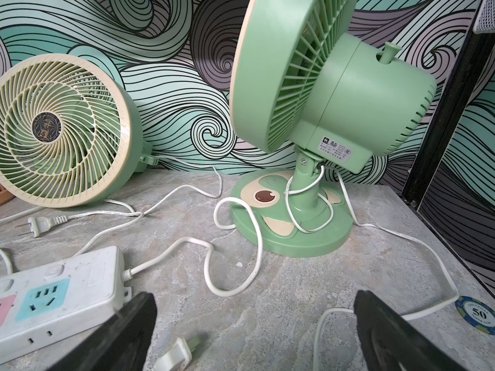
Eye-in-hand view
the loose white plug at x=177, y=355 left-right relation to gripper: Left.
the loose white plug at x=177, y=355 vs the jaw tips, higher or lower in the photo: Lower.
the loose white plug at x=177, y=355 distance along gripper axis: 4.0 cm.
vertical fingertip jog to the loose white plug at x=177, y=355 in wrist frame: Down 12.5 cm.
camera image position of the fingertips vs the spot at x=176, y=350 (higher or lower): Higher.
